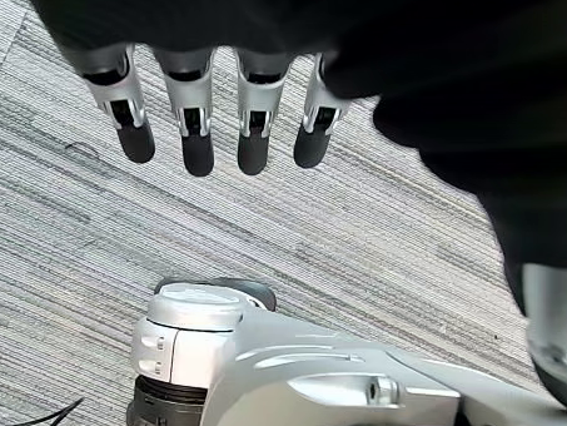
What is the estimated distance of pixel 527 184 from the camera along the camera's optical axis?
78 millimetres

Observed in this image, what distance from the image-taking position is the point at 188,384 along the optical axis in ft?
0.86

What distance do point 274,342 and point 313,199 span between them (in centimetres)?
42.0

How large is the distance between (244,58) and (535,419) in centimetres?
13.8

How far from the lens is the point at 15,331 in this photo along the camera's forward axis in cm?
49.9

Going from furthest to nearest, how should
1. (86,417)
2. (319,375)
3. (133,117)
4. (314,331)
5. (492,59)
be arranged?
(86,417) → (314,331) → (133,117) → (319,375) → (492,59)

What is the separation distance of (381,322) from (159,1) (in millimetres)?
582

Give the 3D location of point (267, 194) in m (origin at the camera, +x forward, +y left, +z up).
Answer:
(0.582, 0.025, 0.026)

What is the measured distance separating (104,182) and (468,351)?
60.7 centimetres

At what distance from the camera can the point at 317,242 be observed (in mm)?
587

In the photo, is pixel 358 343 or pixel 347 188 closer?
pixel 358 343

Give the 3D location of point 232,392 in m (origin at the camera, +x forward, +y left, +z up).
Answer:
(0.133, 0.018, -0.064)

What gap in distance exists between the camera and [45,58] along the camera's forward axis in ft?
1.79

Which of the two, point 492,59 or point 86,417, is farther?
point 86,417

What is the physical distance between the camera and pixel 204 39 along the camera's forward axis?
8.8 centimetres

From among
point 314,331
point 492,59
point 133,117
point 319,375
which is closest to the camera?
point 492,59

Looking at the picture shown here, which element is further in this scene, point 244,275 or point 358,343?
point 244,275

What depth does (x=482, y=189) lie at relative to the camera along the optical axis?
88 mm

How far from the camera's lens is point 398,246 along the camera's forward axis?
60.6 cm

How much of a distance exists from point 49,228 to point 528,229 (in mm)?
577

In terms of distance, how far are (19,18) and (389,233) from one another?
0.61 m

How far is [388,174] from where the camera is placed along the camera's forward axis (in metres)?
0.61

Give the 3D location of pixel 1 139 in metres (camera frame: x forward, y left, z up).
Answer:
(0.523, 0.388, 0.101)
